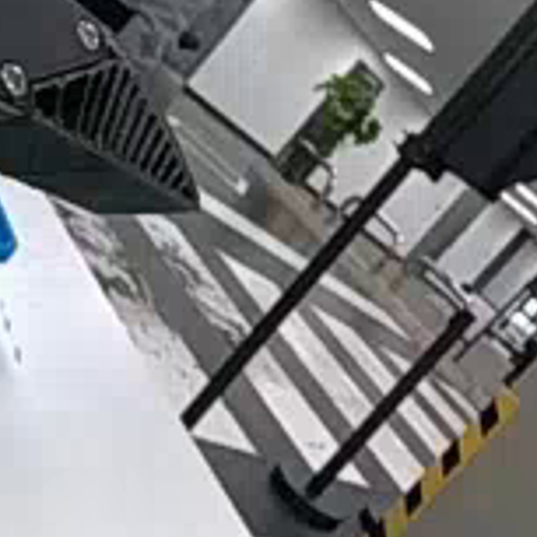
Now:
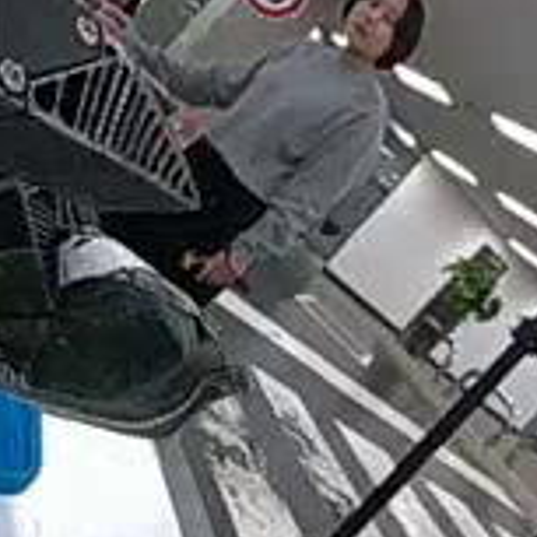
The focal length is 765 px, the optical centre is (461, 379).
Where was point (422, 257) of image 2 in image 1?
[294, 74]
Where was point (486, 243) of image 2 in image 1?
[360, 59]
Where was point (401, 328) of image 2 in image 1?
[275, 153]
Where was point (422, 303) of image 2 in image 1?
[297, 125]
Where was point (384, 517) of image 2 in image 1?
[275, 344]
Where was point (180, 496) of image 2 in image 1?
hidden
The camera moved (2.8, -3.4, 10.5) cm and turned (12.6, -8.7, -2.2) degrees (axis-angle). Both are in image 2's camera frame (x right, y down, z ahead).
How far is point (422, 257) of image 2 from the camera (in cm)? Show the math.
Same point in image 1: (294, 74)
Lens distortion: small
Corrected for the turn = (294, 74) rotated by (-12.6, 8.7, 2.2) degrees = (427, 257)
Parallax in x = 427 - 422 = 5 px, too small to triangulate
Estimated depth ≈ 710.1 cm
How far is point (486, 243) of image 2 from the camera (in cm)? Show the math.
Same point in image 1: (360, 59)
Lens distortion: small
Corrected for the turn = (360, 59) rotated by (-12.6, 8.7, 2.2) degrees = (488, 243)
Parallax in x = 488 - 486 = 2 px, too small to triangulate
Estimated depth ≈ 711.0 cm
